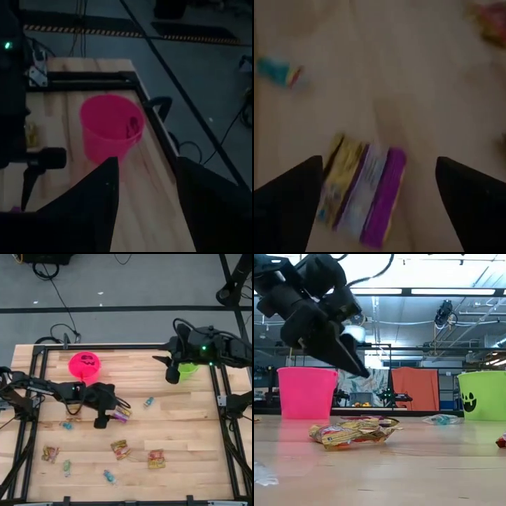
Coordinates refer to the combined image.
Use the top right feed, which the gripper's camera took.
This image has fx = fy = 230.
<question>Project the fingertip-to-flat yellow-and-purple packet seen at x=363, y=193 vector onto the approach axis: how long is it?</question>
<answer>0.059 m.</answer>
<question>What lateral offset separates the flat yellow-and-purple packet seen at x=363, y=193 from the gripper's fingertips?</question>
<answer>Left: 0.009 m.</answer>
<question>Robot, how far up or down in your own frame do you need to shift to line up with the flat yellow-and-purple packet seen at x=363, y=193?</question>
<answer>Down: 0.057 m.</answer>
